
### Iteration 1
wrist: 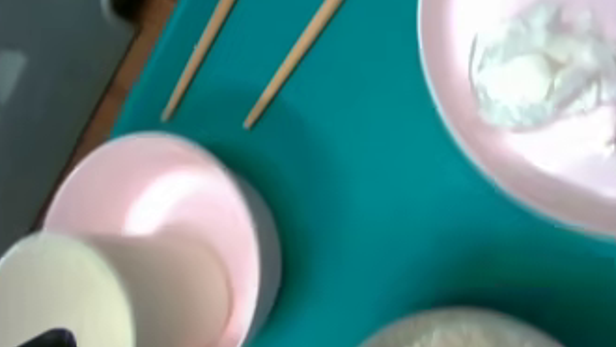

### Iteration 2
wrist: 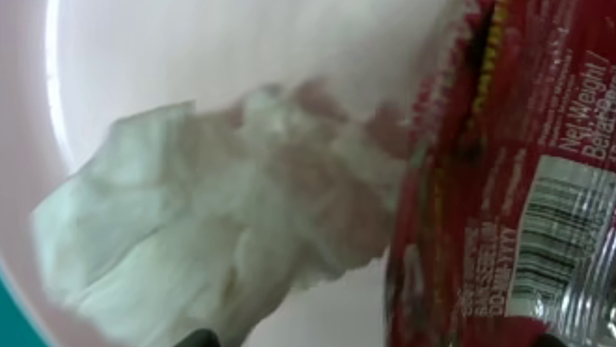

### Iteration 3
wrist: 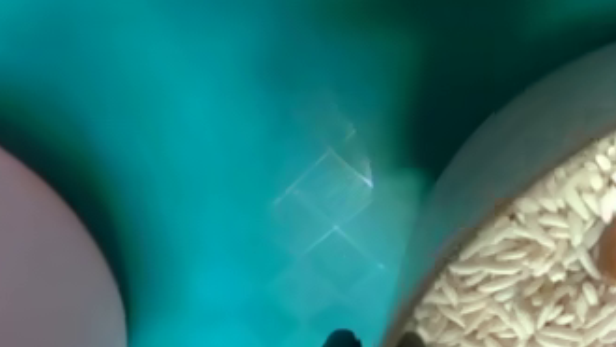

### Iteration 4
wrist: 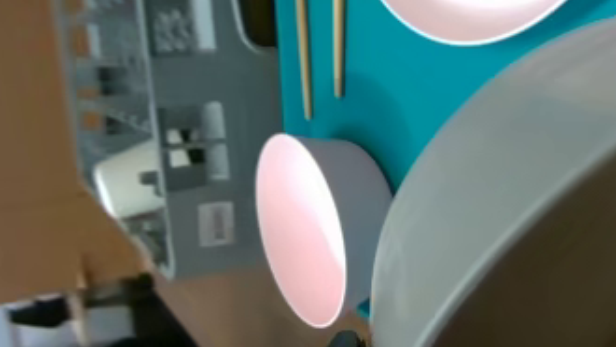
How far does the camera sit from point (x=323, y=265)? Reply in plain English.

Its depth is about 41.8 centimeters.

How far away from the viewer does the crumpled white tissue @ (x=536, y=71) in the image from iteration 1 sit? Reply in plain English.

Its depth is about 22.5 centimeters.

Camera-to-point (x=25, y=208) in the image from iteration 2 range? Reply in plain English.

14.0 centimeters or so.

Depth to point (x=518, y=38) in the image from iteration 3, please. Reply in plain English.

I'd estimate 9.9 centimeters.

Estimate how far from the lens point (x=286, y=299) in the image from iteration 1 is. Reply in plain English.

Roughly 30.6 centimeters.

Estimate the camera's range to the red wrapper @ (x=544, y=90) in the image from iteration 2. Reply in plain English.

About 10.5 centimeters.

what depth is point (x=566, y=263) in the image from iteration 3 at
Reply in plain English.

Depth: 10.2 centimeters.

